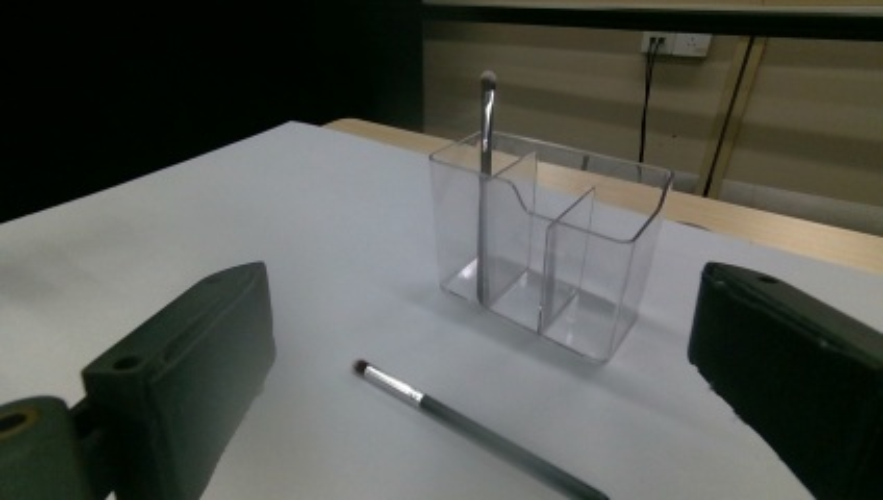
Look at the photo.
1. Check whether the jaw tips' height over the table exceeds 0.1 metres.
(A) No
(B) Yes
(B)
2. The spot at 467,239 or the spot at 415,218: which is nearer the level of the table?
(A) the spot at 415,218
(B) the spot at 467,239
(A)
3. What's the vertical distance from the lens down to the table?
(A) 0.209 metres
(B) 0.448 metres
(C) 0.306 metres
(A)
